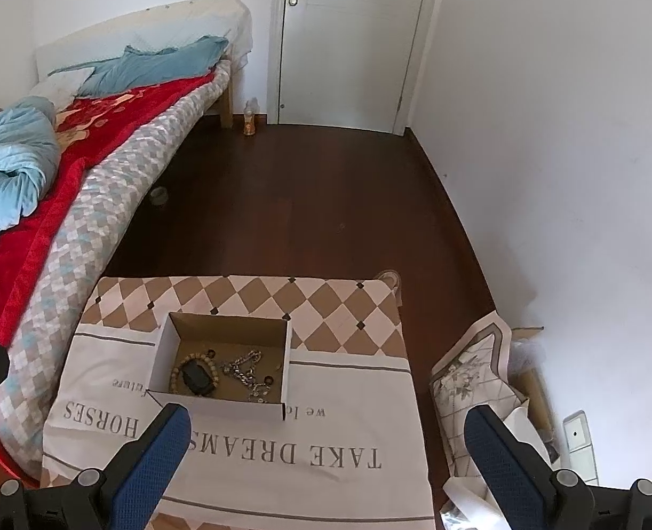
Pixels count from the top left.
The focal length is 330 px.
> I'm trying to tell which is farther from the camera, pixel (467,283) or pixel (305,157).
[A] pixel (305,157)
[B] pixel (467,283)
[A] pixel (305,157)
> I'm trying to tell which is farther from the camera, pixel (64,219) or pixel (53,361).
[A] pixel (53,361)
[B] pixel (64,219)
[B] pixel (64,219)
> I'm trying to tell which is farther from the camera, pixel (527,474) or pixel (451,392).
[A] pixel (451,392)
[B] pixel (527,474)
[A] pixel (451,392)
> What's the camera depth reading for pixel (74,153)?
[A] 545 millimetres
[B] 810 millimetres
[B] 810 millimetres
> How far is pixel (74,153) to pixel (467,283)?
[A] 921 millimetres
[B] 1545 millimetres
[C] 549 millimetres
[B] 1545 millimetres
